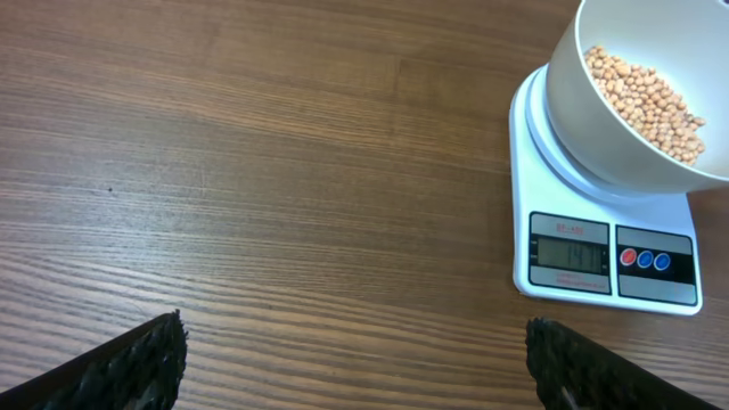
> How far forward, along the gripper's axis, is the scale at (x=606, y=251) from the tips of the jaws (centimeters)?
~16.6 centimeters
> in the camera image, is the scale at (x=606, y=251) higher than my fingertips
yes
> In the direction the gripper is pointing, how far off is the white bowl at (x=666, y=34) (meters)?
~0.258 meters
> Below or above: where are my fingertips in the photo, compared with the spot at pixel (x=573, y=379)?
above
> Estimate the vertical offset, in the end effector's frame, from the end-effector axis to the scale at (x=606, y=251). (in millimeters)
82 millimeters down
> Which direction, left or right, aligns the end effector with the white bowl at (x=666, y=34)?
right
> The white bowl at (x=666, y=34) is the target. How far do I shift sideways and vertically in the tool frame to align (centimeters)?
24.5 centimeters right / 6.6 centimeters up
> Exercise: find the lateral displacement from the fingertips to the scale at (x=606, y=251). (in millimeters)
185 millimeters right
